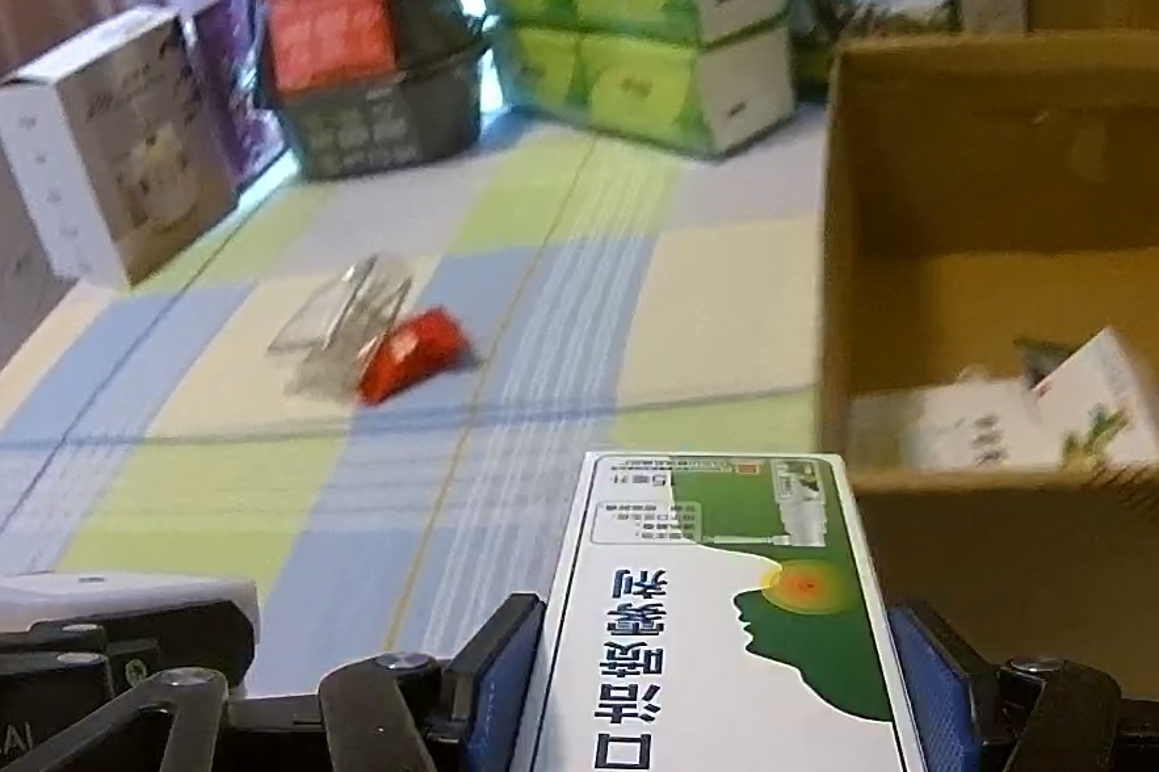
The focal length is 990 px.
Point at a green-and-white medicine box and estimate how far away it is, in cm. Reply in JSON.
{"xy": [716, 722], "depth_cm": 10.8}
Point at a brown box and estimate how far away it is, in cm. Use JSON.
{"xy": [1065, 183], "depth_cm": 50.5}
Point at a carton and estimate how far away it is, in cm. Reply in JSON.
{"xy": [125, 176], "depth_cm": 64.4}
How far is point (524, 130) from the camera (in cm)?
79.5
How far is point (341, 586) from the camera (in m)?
0.402
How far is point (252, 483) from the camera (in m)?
0.469
